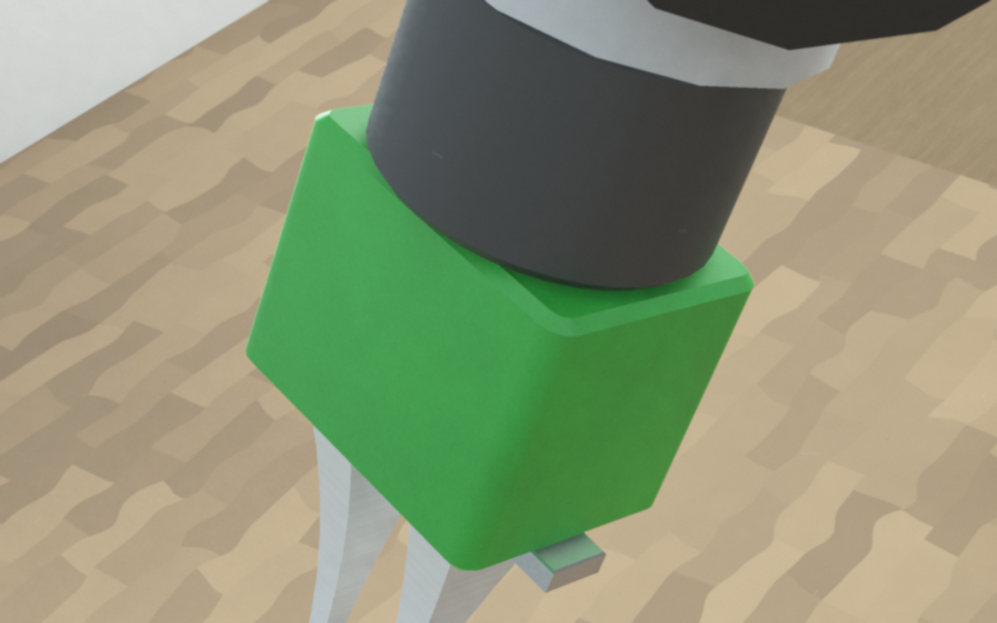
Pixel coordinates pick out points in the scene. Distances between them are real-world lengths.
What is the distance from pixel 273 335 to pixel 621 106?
0.339ft

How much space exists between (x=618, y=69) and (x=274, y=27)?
100.2 cm

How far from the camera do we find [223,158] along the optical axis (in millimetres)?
1180

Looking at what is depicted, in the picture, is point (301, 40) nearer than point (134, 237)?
No

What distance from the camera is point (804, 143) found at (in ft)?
3.803

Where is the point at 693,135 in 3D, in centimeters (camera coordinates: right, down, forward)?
(3.4, -3.0, 34.0)

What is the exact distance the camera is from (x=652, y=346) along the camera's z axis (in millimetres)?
368

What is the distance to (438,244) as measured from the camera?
1.185 ft

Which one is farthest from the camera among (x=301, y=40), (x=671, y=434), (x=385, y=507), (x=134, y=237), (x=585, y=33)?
(x=301, y=40)

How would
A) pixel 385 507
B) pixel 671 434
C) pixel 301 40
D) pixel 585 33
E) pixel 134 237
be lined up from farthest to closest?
pixel 301 40
pixel 134 237
pixel 385 507
pixel 671 434
pixel 585 33

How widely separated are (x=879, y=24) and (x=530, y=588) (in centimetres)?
60.0

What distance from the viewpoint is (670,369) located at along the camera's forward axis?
378 millimetres

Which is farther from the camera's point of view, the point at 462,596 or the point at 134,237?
the point at 134,237

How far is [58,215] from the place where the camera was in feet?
3.742

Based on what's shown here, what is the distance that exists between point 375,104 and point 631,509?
100mm

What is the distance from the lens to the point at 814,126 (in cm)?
283.6

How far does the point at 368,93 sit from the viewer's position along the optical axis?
1231 millimetres

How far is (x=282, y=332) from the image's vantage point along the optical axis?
0.399m

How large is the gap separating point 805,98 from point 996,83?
283 mm

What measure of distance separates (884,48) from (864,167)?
1.928 meters

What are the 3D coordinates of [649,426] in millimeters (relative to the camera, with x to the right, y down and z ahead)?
(30, 23, 387)

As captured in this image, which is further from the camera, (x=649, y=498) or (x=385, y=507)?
(x=385, y=507)

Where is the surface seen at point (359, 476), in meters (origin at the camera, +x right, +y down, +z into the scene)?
(-0.030, 0.035, 0.420)
